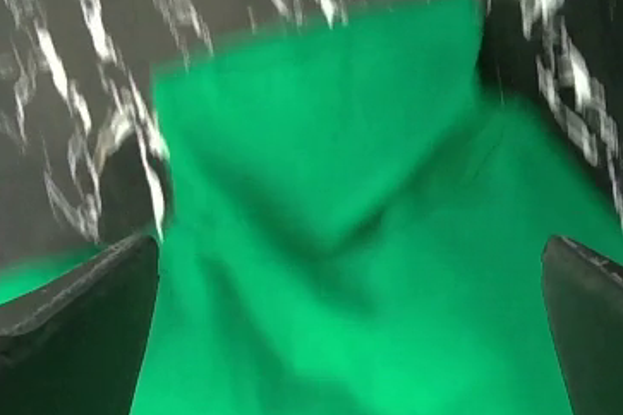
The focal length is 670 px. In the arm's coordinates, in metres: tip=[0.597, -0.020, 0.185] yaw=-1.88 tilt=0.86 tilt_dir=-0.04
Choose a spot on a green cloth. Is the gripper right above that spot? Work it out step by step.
Green cloth: at (354, 407)
Spot straight below the gripper: (452, 192)
Error right in the image ~ -0.050 m
Error up in the image ~ -0.107 m
Image right, in the arm's axes = (cos(yaw), sin(yaw)) = (cos(-1.88), sin(-1.88)) = (-0.304, -0.953)
Image up, in the arm's axes = (-sin(yaw), cos(yaw)) = (0.953, -0.304)
Move = error right * image right + error up * image up = -0.050 * (-0.304, -0.953) + (-0.107) * (0.953, -0.304) = (-0.087, 0.080) m
Target = tip + move = (0.597, -0.020) + (-0.087, 0.080) = (0.510, 0.060) m
Distance to move = sqrt((-0.087)**2 + 0.080**2) = 0.118 m
Lined up (within 0.02 m)? 0.118 >= 0.02, so no
